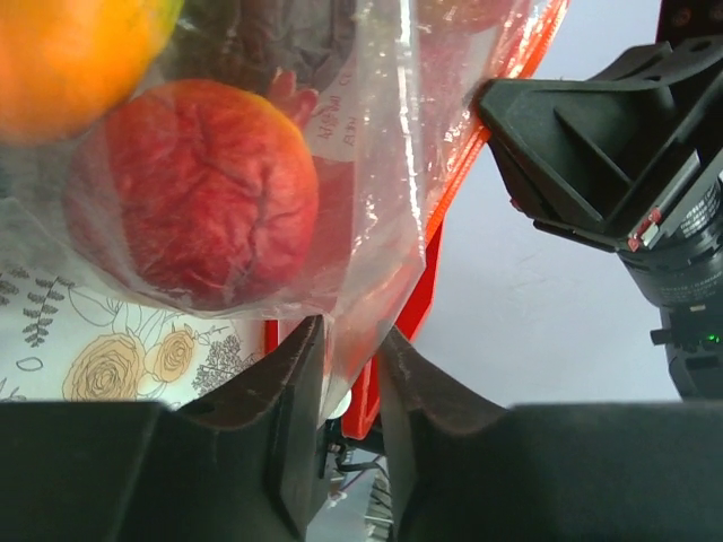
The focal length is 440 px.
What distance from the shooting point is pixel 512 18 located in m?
0.158

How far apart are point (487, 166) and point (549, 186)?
0.636 m

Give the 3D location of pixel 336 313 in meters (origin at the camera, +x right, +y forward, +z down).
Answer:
(-0.005, 0.142, 0.012)

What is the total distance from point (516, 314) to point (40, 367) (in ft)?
2.445

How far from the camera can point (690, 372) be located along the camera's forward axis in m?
0.269

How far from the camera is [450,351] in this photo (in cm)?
82.3

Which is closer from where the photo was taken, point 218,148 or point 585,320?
point 218,148

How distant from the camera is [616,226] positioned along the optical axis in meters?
0.186

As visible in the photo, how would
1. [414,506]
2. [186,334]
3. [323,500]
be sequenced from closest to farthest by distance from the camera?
[414,506] < [186,334] < [323,500]

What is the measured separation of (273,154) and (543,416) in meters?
0.093

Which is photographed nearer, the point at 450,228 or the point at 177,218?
the point at 177,218

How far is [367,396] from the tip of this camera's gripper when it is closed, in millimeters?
148

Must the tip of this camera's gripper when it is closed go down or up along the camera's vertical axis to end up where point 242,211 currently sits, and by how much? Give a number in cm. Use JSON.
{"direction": "up", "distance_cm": 3.4}

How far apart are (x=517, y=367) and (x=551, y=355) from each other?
61 mm

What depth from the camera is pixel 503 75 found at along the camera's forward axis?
169mm

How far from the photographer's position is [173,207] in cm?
10.8

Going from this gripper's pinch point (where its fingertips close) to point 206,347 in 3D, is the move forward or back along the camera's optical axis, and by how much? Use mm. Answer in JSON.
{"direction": "forward", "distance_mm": 95}

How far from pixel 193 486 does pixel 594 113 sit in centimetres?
20.4

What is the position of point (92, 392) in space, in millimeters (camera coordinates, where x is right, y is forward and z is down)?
(-104, 175, 47)

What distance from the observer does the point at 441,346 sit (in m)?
0.826

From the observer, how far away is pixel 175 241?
11.0 centimetres

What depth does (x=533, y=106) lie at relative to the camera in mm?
173

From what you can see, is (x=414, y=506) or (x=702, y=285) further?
(x=702, y=285)

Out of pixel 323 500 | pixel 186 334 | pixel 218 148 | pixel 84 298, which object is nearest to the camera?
pixel 218 148

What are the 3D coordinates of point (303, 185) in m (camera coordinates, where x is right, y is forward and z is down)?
(-0.013, 0.116, -0.023)

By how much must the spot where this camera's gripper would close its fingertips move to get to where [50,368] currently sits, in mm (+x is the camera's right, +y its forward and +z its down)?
(-106, 7, 15)

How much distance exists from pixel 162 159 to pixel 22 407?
82 millimetres
